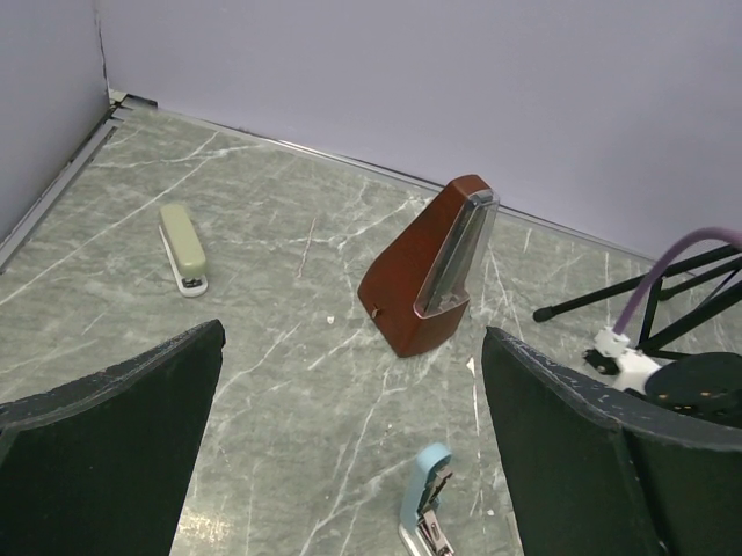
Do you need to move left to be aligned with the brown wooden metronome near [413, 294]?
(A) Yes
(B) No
B
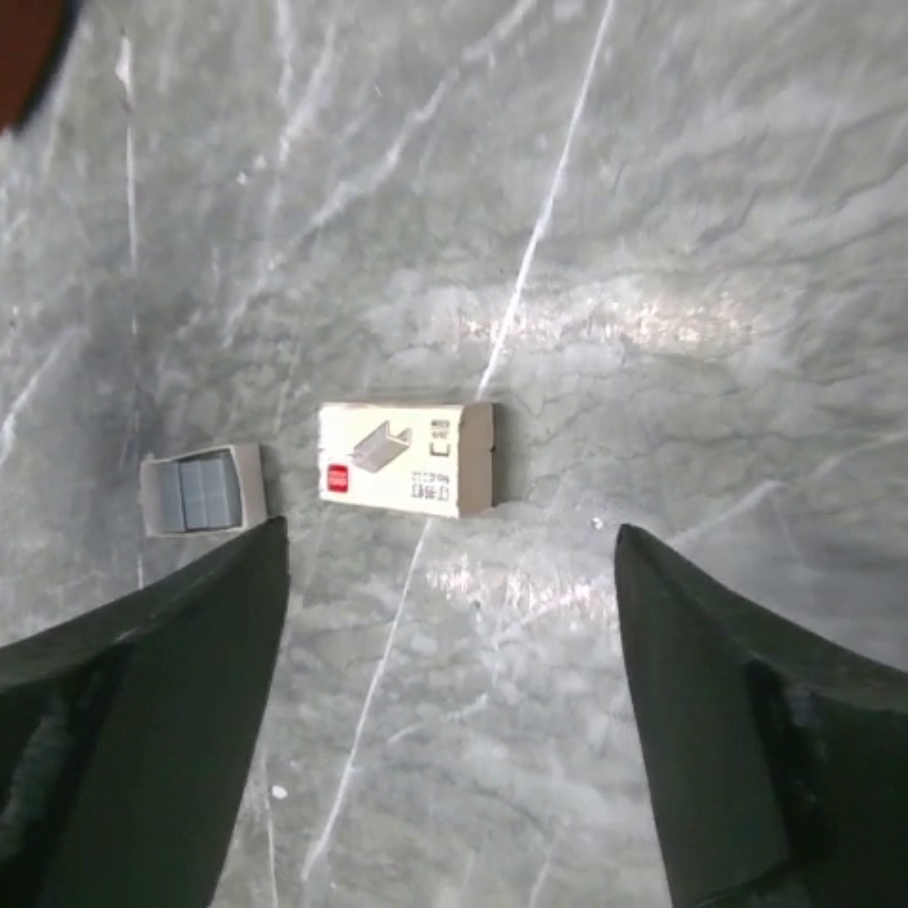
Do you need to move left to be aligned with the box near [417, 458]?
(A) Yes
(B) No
A
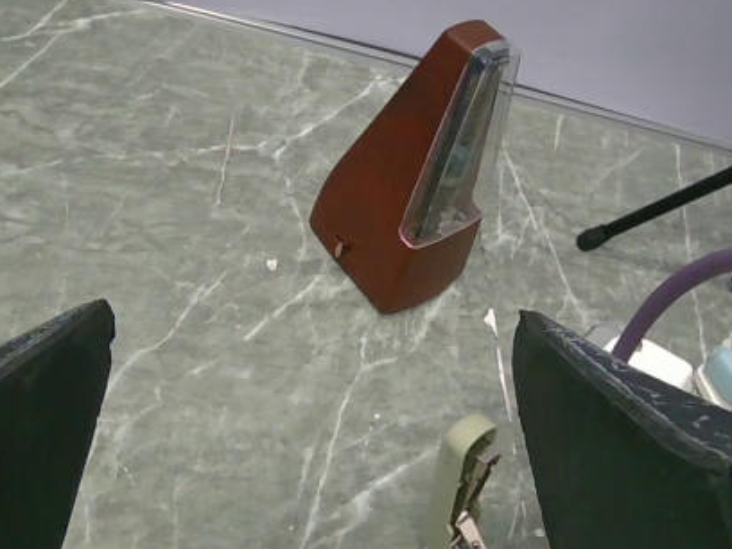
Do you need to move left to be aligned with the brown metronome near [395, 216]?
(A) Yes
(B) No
B
